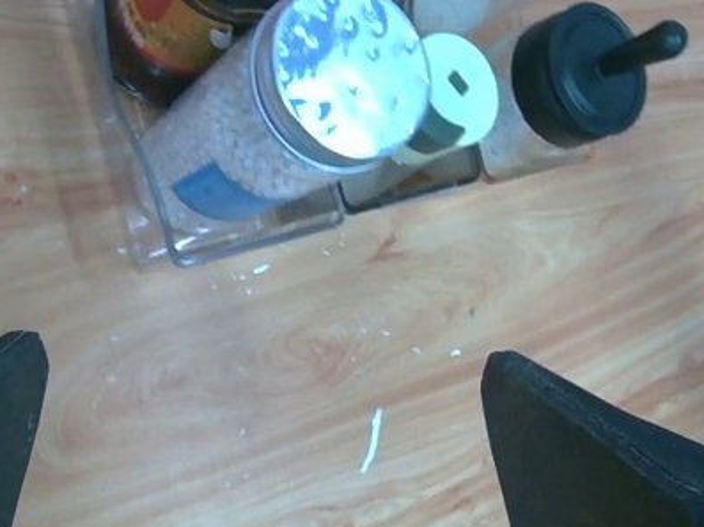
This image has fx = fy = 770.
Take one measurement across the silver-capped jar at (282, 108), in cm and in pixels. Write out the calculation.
Real size ≈ 5.4 cm
Opposite edges: (251, 34), (316, 187)
Size in pixels = √((316 - 251)² + (187 - 34)²) = 166 px
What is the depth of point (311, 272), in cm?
39.3
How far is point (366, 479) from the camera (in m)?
0.39
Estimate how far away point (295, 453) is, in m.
0.38
